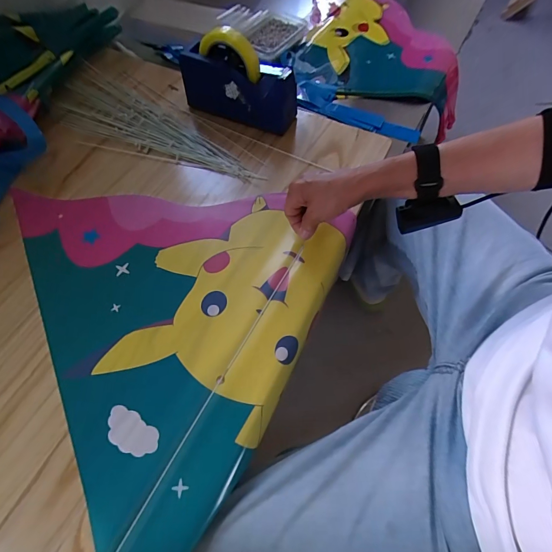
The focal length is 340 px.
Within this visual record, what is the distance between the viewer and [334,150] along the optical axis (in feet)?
1.896

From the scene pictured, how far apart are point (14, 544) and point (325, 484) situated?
323 mm

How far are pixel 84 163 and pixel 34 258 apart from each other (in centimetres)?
19.4

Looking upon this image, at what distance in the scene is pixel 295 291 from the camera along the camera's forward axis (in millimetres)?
456

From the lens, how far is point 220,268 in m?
0.484

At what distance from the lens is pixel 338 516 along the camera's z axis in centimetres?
35.1

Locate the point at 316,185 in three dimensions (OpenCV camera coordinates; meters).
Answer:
(0.049, -0.110, 0.410)

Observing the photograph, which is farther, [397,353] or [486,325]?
[397,353]

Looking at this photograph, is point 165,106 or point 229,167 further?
point 165,106

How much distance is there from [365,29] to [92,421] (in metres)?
0.986

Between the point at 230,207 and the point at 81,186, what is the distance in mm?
262

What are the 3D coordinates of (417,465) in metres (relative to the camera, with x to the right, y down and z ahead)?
(0.151, 0.202, 0.359)

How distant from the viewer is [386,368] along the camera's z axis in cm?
96.3

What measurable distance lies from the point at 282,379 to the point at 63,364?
0.274m

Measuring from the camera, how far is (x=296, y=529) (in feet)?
1.150

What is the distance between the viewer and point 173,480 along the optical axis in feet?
1.181

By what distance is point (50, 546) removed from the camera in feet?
1.116

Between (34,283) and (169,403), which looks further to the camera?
(34,283)

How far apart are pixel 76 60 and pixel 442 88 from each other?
0.785 m

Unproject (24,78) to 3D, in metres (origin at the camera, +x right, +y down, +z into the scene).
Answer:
(-0.459, -0.361, 0.615)

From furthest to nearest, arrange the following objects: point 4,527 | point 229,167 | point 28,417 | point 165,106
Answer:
point 165,106 → point 229,167 → point 28,417 → point 4,527

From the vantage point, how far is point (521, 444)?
26.5 cm

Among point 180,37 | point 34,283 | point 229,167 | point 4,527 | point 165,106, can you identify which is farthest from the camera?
point 180,37
